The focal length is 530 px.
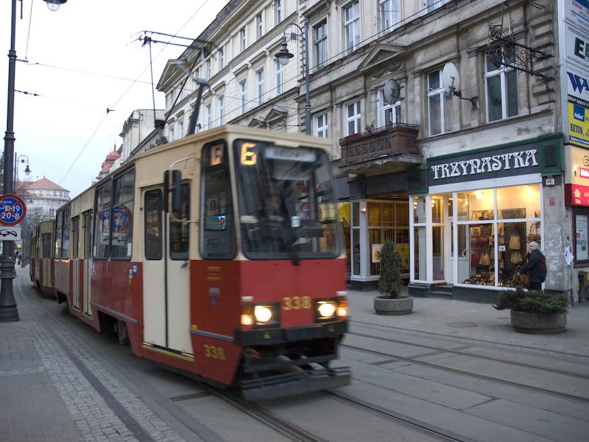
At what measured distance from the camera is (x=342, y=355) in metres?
8.59

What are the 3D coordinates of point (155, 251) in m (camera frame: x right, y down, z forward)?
(-1.82, 0.41, 6.95)

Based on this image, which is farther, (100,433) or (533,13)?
(533,13)

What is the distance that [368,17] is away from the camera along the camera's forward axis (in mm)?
20912

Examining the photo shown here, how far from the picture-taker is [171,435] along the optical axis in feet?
16.3

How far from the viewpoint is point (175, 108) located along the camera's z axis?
143 ft

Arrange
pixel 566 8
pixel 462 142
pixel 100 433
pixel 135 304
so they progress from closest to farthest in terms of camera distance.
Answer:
1. pixel 100 433
2. pixel 135 304
3. pixel 566 8
4. pixel 462 142

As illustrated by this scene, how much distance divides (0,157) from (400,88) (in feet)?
162

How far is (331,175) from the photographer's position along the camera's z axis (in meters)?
6.50

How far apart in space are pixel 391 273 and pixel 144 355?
7.76m

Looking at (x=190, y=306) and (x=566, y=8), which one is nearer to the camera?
(x=190, y=306)

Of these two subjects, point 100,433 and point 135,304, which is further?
point 135,304

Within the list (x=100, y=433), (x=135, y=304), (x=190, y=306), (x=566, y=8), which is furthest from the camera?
(x=566, y=8)

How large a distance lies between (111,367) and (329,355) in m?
3.66

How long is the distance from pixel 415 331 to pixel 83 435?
7803mm

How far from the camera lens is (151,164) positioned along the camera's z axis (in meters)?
7.20

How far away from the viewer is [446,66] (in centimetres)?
1637

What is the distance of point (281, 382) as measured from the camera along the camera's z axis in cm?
566

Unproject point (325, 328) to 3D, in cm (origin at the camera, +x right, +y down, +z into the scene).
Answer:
(35, 122, 602)

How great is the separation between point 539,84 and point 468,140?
9.08 feet

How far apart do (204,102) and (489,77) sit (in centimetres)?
2603

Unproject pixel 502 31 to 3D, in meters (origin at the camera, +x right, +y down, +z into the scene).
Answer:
(5.96, -5.41, 15.14)

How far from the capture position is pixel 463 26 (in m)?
16.5
